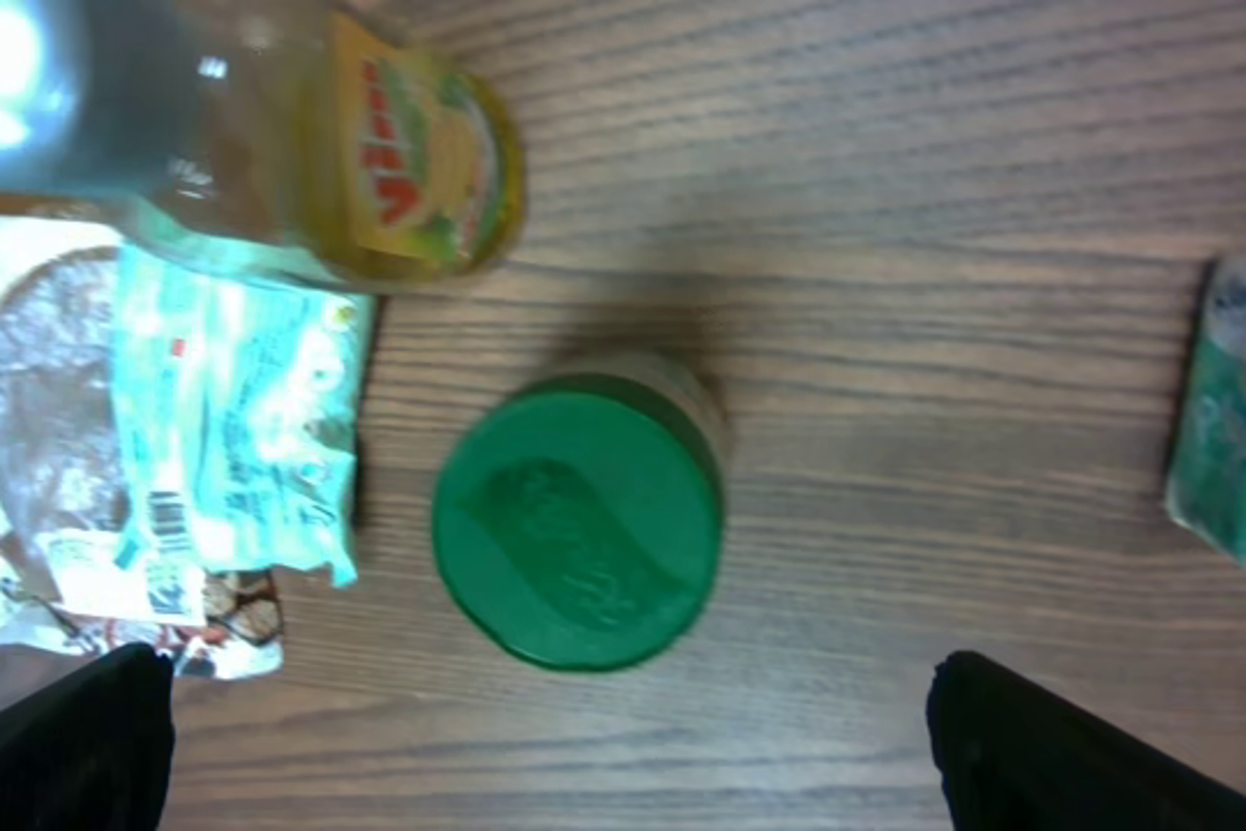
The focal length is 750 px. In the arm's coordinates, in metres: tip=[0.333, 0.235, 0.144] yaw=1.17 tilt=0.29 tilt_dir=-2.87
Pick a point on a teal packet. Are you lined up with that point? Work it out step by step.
Teal packet: pixel (1242, 474)
Spot straight below the gripper: (630, 512)
Gap right in the image ≈ 0.141 m
Gap up in the image ≈ 0.004 m
Image right, in the arm's axes = (cos(yaw), sin(yaw)) = (cos(1.17), sin(1.17)) = (0.390, 0.921)
Image up, in the arm's axes = (-sin(yaw), cos(yaw)) = (-0.921, 0.390)
Move = gap right * image right + gap up * image up = 0.141 * (0.390, 0.921) + 0.004 * (-0.921, 0.390) = (0.051, 0.131) m
New position = tip + move = (0.333, 0.235) + (0.051, 0.131) = (0.384, 0.366) m
Distance to move = sqrt(0.051^2 + 0.131^2) = 0.141 m
Lined up (within 0.02 m)? 0.141 >= 0.02, so no
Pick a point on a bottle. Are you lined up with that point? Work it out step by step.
Bottle: pixel (289, 151)
Spot straight below the gripper: (630, 512)
Gap right in the image ≈ -0.052 m
Gap up in the image ≈ 0.070 m
Image right, in the arm's axes = (cos(yaw), sin(yaw)) = (cos(1.17), sin(1.17)) = (0.390, 0.921)
Image up, in the arm's axes = (-sin(yaw), cos(yaw)) = (-0.921, 0.390)
Move = gap right * image right + gap up * image up = -0.052 * (0.390, 0.921) + 0.070 * (-0.921, 0.390) = (-0.085, -0.021) m
New position = tip + move = (0.333, 0.235) + (-0.085, -0.021) = (0.248, 0.214) m
Distance to move = sqrt((-0.085)^2 + (-0.021)^2) = 0.088 m
Lined up (within 0.02 m)? 0.088 >= 0.02, so no
